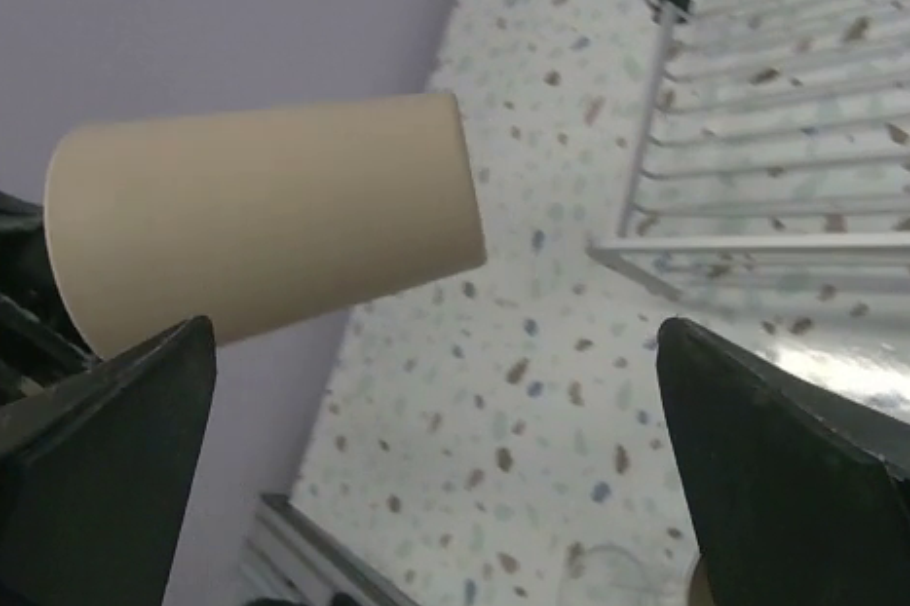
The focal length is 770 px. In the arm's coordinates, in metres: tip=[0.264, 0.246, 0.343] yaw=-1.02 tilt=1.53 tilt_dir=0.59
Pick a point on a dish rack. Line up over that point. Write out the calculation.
Dish rack: at (844, 115)
Where the gripper would land: right of the image
Error right in the image ≈ 0.005 m (measured parallel to the ground, though from here the point appears left of the landing spot)
Error up in the image ≈ 0.259 m
Image right, in the arm's axes = (cos(yaw), sin(yaw)) = (cos(-1.02), sin(-1.02)) = (0.523, -0.852)
Image up, in the arm's axes = (-sin(yaw), cos(yaw)) = (0.852, 0.523)
Move = error right * image right + error up * image up = 0.005 * (0.523, -0.852) + 0.259 * (0.852, 0.523) = (0.223, 0.131) m
New position = tip + move = (0.264, 0.246) + (0.223, 0.131) = (0.487, 0.377) m
Distance to move = sqrt(0.223^2 + 0.131^2) = 0.259 m
Already lined up (within 0.02 m)? 0.259 >= 0.02, so no
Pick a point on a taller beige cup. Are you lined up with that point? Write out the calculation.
Taller beige cup: at (256, 219)
Where the gripper would land: right of the image
Error right in the image ≈ -0.072 m
Error up in the image ≈ 0.069 m
Image right, in the arm's axes = (cos(yaw), sin(yaw)) = (cos(-1.02), sin(-1.02)) = (0.523, -0.852)
Image up, in the arm's axes = (-sin(yaw), cos(yaw)) = (0.852, 0.523)
Move = error right * image right + error up * image up = -0.072 * (0.523, -0.852) + 0.069 * (0.852, 0.523) = (0.021, 0.097) m
New position = tip + move = (0.264, 0.246) + (0.021, 0.097) = (0.285, 0.343) m
Distance to move = sqrt(0.021^2 + 0.097^2) = 0.099 m
Lined up (within 0.02 m)? 0.099 >= 0.02, so no
